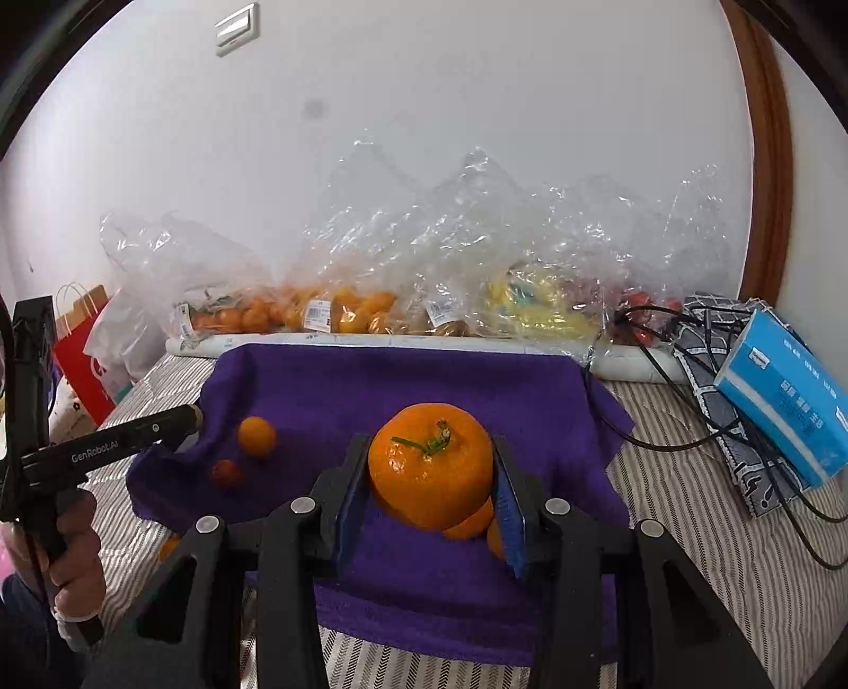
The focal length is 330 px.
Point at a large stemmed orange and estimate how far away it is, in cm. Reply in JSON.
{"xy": [430, 488], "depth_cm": 9.2}
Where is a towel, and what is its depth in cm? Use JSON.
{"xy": [371, 392], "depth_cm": 28.5}
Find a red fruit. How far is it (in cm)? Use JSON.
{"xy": [227, 473], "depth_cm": 19.9}
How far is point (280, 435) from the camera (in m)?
0.252
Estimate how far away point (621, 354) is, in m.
0.259
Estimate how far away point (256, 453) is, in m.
0.222
